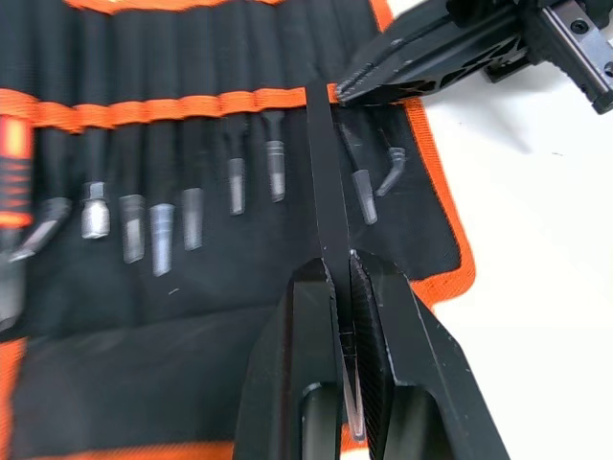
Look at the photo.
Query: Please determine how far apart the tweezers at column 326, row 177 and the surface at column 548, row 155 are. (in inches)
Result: 4.9 in.
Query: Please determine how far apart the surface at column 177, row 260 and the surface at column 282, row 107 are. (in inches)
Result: 3.1 in.
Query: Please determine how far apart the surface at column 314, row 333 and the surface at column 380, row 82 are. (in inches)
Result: 4.9 in.
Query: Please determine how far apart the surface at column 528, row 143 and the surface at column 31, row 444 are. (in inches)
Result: 8.9 in.
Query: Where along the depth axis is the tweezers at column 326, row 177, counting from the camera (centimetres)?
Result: 11.8 cm.
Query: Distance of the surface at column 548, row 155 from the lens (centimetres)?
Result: 17.7 cm.
